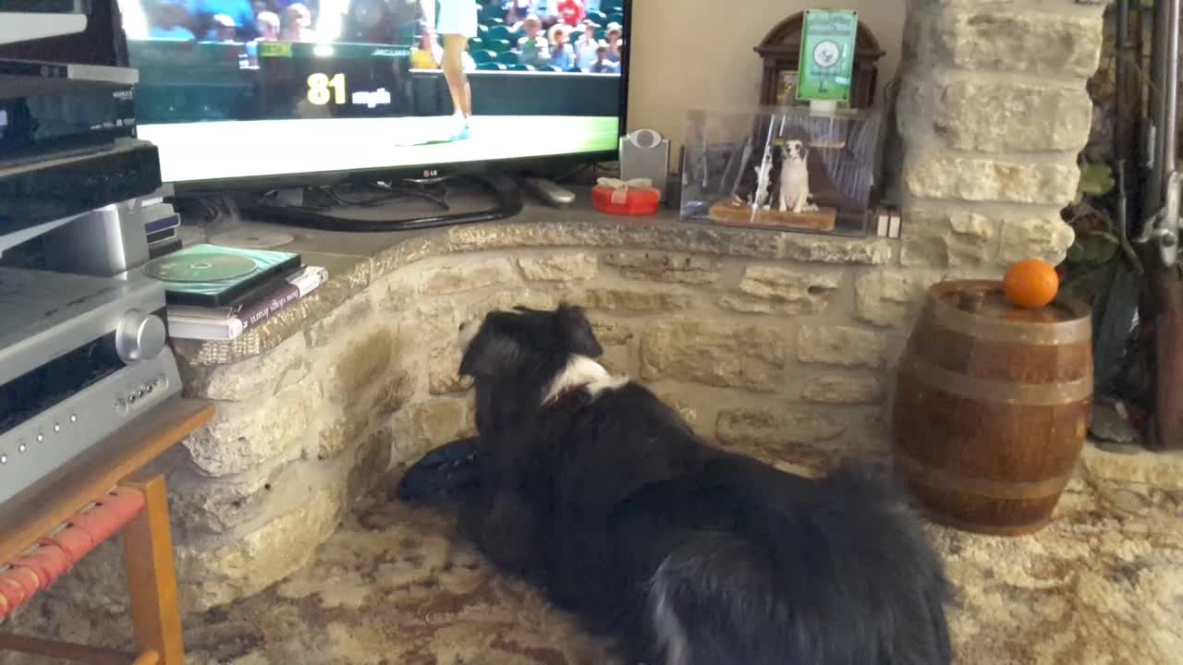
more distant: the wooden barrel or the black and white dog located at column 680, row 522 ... The wooden barrel.
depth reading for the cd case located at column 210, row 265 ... 1.79 m.
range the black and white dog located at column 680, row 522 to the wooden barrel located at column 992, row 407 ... 0.56 m.
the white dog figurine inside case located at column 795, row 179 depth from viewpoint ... 2.32 m.
